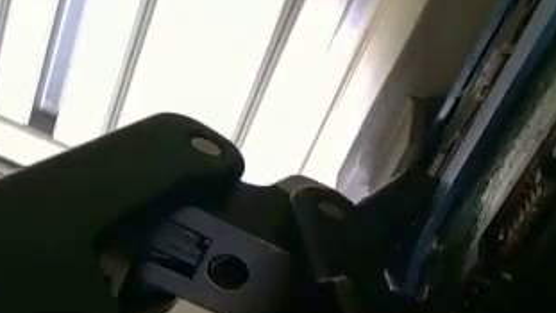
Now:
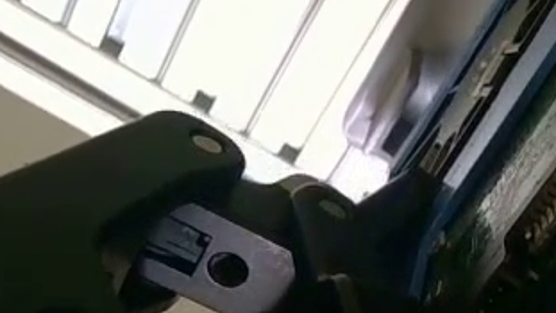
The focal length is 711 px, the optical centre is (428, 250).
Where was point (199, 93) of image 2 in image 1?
hidden
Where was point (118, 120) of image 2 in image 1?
hidden
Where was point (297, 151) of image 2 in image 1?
hidden
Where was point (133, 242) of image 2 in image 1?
on the gripper
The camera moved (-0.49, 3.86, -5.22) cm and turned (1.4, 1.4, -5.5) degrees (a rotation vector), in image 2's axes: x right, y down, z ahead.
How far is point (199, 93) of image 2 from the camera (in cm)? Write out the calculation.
Same point in image 1: hidden, so can't triangulate
Estimated depth ≈ 30.6 cm
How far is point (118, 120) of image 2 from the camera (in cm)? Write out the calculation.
Same point in image 1: hidden, so can't triangulate
Estimated depth ≈ 31.3 cm
